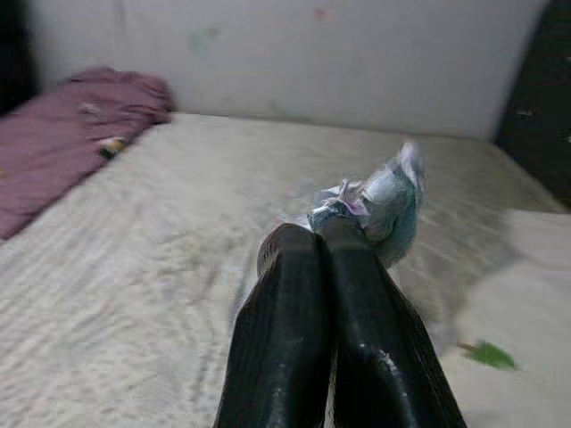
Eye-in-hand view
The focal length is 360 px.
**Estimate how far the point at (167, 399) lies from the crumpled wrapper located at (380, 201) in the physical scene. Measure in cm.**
Roughly 47.5 centimetres in a straight line.

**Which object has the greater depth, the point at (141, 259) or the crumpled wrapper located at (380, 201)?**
The point at (141, 259) is further.

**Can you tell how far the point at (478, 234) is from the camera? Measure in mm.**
831 millimetres or so.

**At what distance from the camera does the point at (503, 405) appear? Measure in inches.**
13.9 inches or so.

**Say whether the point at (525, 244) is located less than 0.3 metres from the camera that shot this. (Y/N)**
N.

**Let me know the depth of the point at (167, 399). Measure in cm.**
I'd say 46.8 centimetres.

